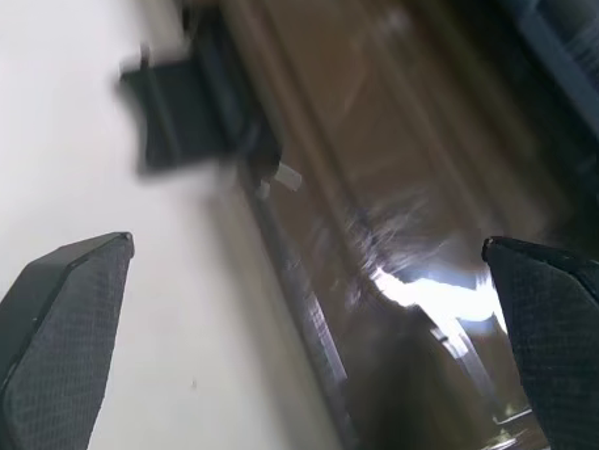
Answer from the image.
[request] Camera-to-point at [429, 200] range? No need to be exact.
[reply] approx. 12 cm
[request] What distance separates the point at [578, 382] from the camera? No need to be exact.
[reply] approx. 8 cm
[request] What's the depth to the point at [79, 261]? No need to be exact.
[reply] approx. 8 cm
[request] Tell me the distance from the camera to the point at [171, 213]. No need to be exact.
[reply] approx. 11 cm
[request] Quick one: the point at [476, 127] nearer the lens than the point at [311, 382]? Write 1 for yes and 0 for no.
[reply] 0
[request] how far the point at [578, 382] from the point at [171, 213]
No need to be exact.
[reply] approx. 8 cm
[request] Could you tell me how far apart the point at [79, 261] and the point at [476, 127] really are? No need to be exact.
[reply] approx. 10 cm
[request] How far back from the lens is the point at [460, 232]? No need to be exact.
[reply] approx. 12 cm
